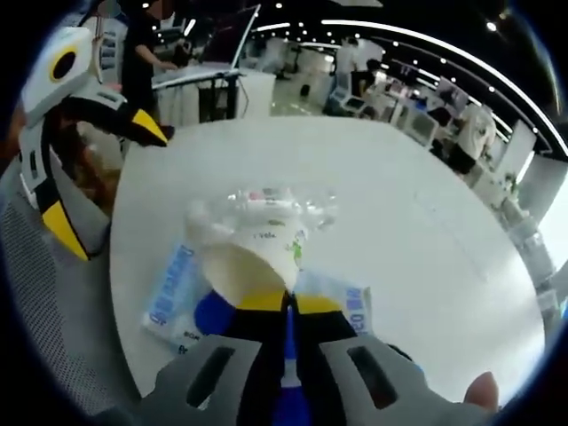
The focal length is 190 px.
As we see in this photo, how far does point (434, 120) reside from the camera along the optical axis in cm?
153.1

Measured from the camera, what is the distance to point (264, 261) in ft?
0.374

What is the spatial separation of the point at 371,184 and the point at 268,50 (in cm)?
514.4

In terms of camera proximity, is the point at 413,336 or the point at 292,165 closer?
the point at 413,336

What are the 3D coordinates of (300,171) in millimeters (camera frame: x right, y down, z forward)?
(24, -70, 346)

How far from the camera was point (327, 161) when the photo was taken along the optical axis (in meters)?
0.394

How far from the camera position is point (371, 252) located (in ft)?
0.788

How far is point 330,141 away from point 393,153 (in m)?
0.247

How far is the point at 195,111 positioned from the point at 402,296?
71.66 inches

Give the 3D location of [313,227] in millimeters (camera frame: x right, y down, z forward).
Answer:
(34, 24, 246)

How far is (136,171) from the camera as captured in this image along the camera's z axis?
0.889 feet

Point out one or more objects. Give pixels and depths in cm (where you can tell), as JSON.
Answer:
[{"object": "crumpled clear plastic cup", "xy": [266, 205]}, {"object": "blue-and-white packet", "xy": [173, 297], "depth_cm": 14.0}, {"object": "white paper cup", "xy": [253, 257], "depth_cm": 11.6}]

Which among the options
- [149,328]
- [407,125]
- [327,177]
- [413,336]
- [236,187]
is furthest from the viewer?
[407,125]

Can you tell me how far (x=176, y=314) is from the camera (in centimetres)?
13.2

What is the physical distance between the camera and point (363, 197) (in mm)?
326

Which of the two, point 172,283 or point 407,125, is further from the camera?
point 407,125

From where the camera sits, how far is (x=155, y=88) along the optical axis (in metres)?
0.322

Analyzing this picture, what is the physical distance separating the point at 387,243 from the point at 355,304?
0.135 meters
